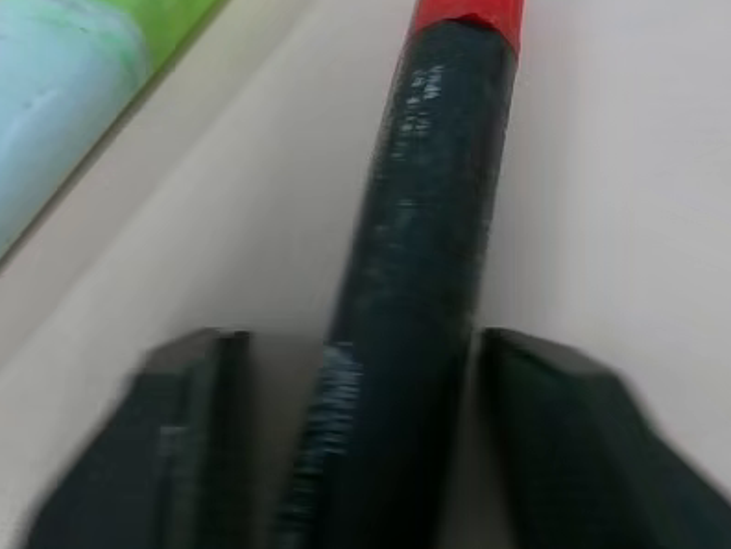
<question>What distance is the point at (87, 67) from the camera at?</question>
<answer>3.8 inches.</answer>
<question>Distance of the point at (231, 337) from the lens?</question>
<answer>3.4 inches.</answer>
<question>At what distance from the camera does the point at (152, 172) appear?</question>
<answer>4.2 inches.</answer>
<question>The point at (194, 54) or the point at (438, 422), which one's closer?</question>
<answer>The point at (438, 422).</answer>
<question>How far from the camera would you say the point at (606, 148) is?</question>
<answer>4.7 inches.</answer>
